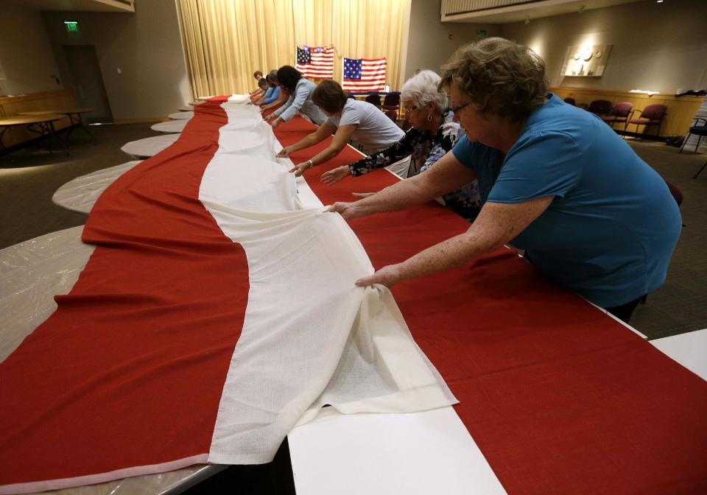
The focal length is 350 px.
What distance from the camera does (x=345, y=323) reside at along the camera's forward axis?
2.56 ft

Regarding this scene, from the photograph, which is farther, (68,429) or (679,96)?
(679,96)

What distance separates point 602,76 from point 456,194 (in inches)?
356

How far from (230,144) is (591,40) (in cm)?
903

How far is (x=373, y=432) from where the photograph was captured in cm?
62

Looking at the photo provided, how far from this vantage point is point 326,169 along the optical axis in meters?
2.25

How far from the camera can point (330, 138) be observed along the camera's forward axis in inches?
124

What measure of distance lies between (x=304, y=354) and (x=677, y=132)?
30.8 feet

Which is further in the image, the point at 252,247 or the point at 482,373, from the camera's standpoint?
the point at 252,247

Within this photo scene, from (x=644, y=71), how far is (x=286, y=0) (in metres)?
8.20

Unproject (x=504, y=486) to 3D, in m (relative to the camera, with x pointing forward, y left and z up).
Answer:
(0.53, -0.23, -0.36)

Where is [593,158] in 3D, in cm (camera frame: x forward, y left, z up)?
(76, -52, 19)

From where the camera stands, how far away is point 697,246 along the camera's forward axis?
2.81 metres

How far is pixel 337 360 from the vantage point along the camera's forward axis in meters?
0.72

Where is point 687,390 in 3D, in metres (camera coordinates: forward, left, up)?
(0.68, -0.65, -0.28)

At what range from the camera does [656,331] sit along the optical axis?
73.1 inches

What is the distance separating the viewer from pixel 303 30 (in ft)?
29.7

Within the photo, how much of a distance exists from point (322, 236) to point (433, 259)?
422 millimetres

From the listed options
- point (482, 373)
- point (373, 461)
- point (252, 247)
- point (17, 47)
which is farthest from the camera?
point (17, 47)

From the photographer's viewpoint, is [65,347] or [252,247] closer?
[65,347]

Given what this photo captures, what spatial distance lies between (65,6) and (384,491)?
10134 millimetres

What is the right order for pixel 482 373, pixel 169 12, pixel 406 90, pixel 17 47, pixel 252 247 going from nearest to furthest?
pixel 482 373
pixel 252 247
pixel 406 90
pixel 17 47
pixel 169 12

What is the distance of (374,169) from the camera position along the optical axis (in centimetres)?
200
